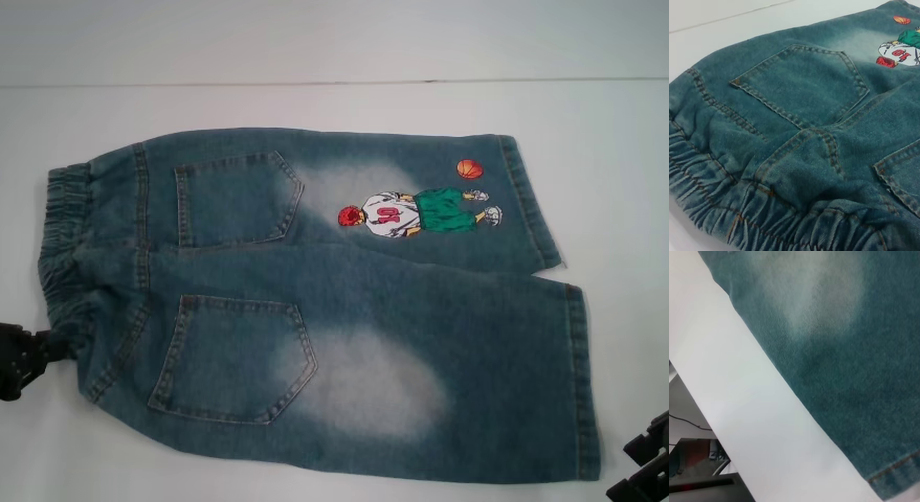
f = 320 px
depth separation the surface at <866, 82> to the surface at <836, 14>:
150 mm
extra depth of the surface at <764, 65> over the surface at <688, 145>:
100 mm
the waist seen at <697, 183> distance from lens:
237 mm
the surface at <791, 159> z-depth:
246 mm
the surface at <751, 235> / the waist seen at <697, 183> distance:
58 mm
